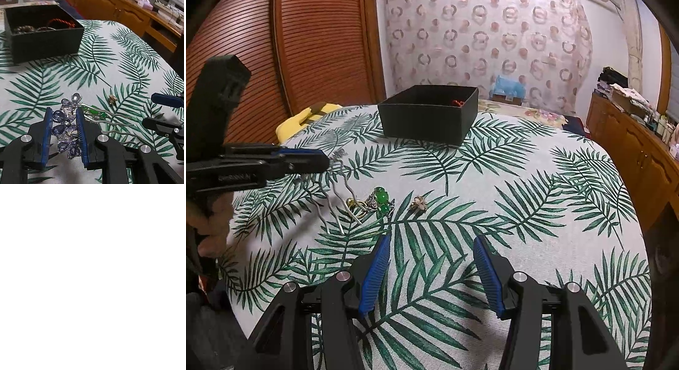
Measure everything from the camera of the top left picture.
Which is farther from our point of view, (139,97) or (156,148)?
(139,97)

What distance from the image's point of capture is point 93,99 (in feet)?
0.69

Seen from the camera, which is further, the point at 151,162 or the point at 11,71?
the point at 11,71

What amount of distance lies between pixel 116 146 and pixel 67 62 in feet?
0.64

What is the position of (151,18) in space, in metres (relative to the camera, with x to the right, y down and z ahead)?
(0.595, -0.667, 1.118)

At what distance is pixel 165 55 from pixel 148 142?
1258mm

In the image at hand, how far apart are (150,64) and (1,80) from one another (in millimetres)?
331

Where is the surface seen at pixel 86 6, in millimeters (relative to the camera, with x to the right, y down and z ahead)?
(-33, -1173, 1678)

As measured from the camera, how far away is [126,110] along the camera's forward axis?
8.59 inches

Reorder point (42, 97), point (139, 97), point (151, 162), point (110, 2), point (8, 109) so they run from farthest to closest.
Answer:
point (110, 2) > point (139, 97) > point (42, 97) > point (8, 109) > point (151, 162)

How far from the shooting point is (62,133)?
4.51 inches

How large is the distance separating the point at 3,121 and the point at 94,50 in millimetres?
226

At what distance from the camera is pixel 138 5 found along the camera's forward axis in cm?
123.5

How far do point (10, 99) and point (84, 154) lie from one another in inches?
5.51

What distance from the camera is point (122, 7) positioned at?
1303 millimetres

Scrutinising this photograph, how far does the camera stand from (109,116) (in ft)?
0.66

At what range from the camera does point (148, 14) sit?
1110 mm

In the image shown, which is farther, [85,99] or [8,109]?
[85,99]

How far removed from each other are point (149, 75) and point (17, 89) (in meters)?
0.27

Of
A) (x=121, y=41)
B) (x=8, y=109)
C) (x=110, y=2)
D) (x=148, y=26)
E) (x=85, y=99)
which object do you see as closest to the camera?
(x=8, y=109)

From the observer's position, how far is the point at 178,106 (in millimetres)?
202

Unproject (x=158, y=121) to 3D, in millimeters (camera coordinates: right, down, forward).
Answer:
(88, 39, 167)

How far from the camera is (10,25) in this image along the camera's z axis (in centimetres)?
24.0
